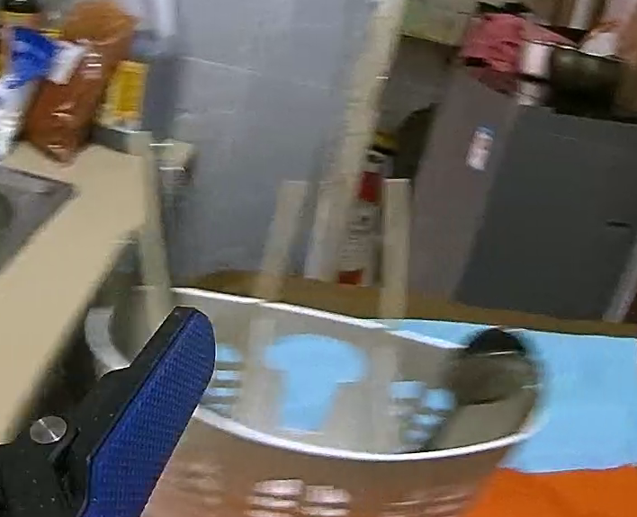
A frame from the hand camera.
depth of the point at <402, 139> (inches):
72
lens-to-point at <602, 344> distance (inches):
18
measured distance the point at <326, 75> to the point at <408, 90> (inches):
52
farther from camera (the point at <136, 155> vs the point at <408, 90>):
point at <408, 90>
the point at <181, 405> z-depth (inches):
4
